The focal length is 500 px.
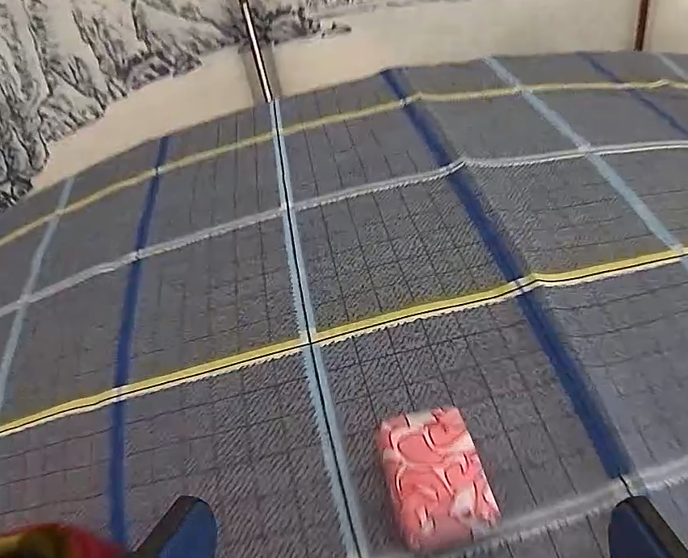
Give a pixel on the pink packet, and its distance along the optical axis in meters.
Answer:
[438,480], 0.152 meters

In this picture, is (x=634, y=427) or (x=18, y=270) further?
(x=18, y=270)

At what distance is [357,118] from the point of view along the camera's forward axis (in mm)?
386

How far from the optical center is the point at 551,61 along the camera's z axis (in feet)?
1.410

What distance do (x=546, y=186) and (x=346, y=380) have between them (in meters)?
0.176

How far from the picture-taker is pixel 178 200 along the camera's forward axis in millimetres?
351

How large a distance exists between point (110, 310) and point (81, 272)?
6.1 cm

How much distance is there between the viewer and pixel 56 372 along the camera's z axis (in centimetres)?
25.8

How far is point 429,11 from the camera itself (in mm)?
517

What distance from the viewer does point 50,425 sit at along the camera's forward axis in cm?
23.2

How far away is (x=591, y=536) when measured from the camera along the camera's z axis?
0.481 ft

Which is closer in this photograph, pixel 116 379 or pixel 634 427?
pixel 634 427

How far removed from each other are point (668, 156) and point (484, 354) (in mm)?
231

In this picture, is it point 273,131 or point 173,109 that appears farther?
point 173,109

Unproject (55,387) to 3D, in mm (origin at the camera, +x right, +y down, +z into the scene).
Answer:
(-170, 55, 250)

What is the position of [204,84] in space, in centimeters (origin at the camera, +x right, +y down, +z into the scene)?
(-16.6, -23.1, 53.8)

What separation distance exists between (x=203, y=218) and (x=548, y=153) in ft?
0.774

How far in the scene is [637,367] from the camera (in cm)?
19.1
